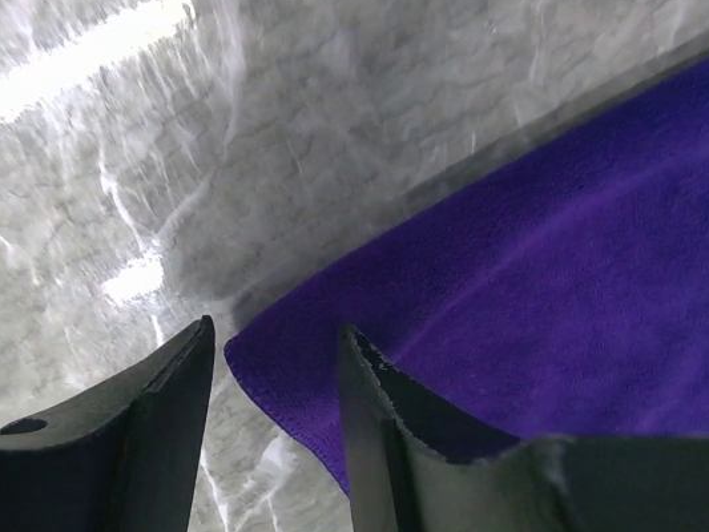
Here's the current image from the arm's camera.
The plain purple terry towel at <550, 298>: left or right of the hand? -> It's right for the plain purple terry towel at <550, 298>.
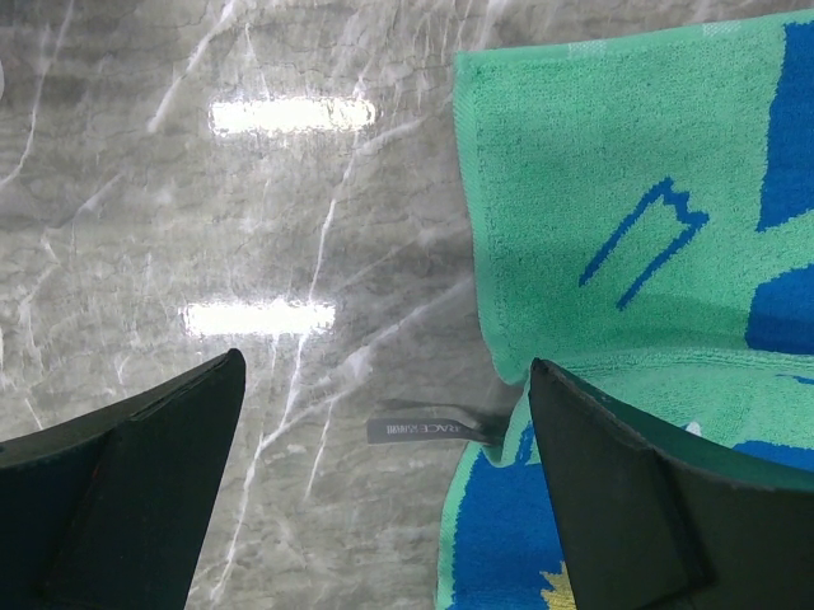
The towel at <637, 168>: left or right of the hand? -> It's right for the towel at <637, 168>.
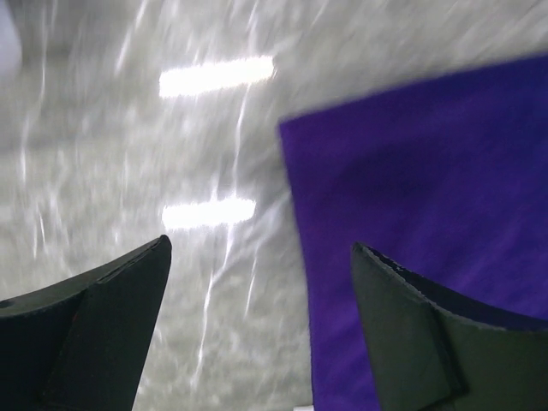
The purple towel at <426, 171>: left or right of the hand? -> It's right for the purple towel at <426, 171>.
